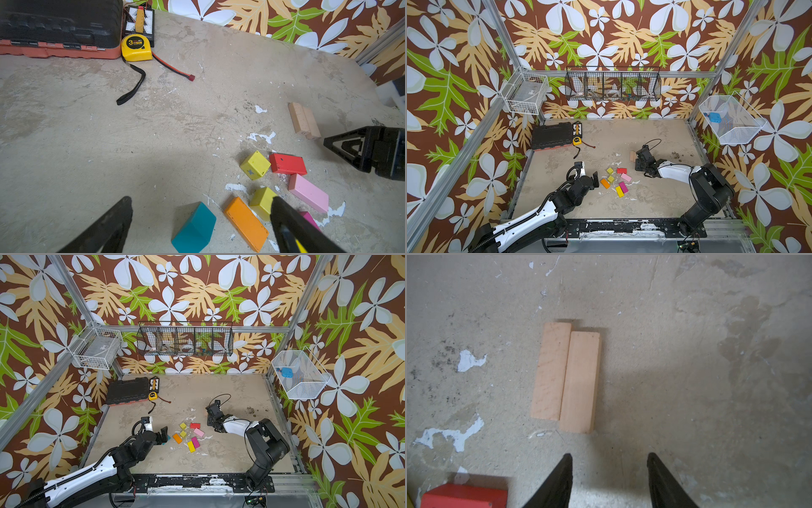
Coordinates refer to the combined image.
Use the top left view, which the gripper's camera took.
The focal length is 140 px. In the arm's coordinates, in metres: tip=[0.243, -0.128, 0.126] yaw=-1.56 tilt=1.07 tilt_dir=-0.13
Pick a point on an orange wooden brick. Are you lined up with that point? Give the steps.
Orange wooden brick: pixel (246, 223)
Spot straight below the gripper: (179, 216)
Offset right in the picture ≈ 0.089 m
Offset up in the picture ≈ -0.008 m
Picture right, in the arm's axes = (cos(yaw), sin(yaw)) = (cos(-1.56), sin(-1.56)) = (0.011, -1.000)
Picture up, in the arm's axes = (-sin(yaw), cos(yaw)) = (1.000, 0.011)
Move = offset right × picture right + offset up × picture up = 0.089 × (0.011, -1.000) + (-0.008) × (1.000, 0.011) = (-0.007, -0.089) m
New position = tip + move = (0.243, -0.128) + (-0.007, -0.089) = (0.236, -0.217) m
Distance to move = √((-0.007)² + (-0.089)²) = 0.089 m
Lined up (within 0.02 m)? 0.089 ≥ 0.02, so no
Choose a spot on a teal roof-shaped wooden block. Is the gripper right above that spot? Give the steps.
Teal roof-shaped wooden block: pixel (195, 227)
Spot straight below the gripper: (179, 216)
Offset right in the picture ≈ 0.016 m
Offset up in the picture ≈ -0.011 m
Picture right, in the arm's axes = (cos(yaw), sin(yaw)) = (cos(-1.56), sin(-1.56)) = (0.011, -1.000)
Picture up, in the arm's axes = (-sin(yaw), cos(yaw)) = (1.000, 0.011)
Move = offset right × picture right + offset up × picture up = 0.016 × (0.011, -1.000) + (-0.011) × (1.000, 0.011) = (-0.011, -0.016) m
New position = tip + move = (0.243, -0.128) + (-0.011, -0.016) = (0.232, -0.144) m
Distance to move = √((-0.011)² + (-0.016)²) = 0.019 m
Lined up (within 0.02 m)? 0.019 < 0.02, so yes
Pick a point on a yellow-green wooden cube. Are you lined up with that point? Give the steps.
Yellow-green wooden cube: pixel (261, 202)
Spot straight below the gripper: (179, 216)
Offset right in the picture ≈ 0.107 m
Offset up in the picture ≈ 0.014 m
Picture right, in the arm's axes = (cos(yaw), sin(yaw)) = (cos(-1.56), sin(-1.56)) = (0.011, -1.000)
Picture up, in the arm's axes = (-sin(yaw), cos(yaw)) = (1.000, 0.011)
Move = offset right × picture right + offset up × picture up = 0.107 × (0.011, -1.000) + 0.014 × (1.000, 0.011) = (0.015, -0.107) m
New position = tip + move = (0.243, -0.128) + (0.015, -0.107) = (0.258, -0.235) m
Distance to move = √(0.015² + (-0.107)²) = 0.108 m
Lined up (within 0.02 m)? 0.108 ≥ 0.02, so no
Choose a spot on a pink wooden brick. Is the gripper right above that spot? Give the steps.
Pink wooden brick: pixel (309, 192)
Spot straight below the gripper: (179, 216)
Offset right in the picture ≈ 0.211 m
Offset up in the picture ≈ 0.031 m
Picture right, in the arm's axes = (cos(yaw), sin(yaw)) = (cos(-1.56), sin(-1.56)) = (0.011, -1.000)
Picture up, in the arm's axes = (-sin(yaw), cos(yaw)) = (1.000, 0.011)
Move = offset right × picture right + offset up × picture up = 0.211 × (0.011, -1.000) + 0.031 × (1.000, 0.011) = (0.033, -0.211) m
New position = tip + move = (0.243, -0.128) + (0.033, -0.211) = (0.276, -0.339) m
Distance to move = √(0.033² + (-0.211)²) = 0.214 m
Lined up (within 0.02 m)? 0.214 ≥ 0.02, so no
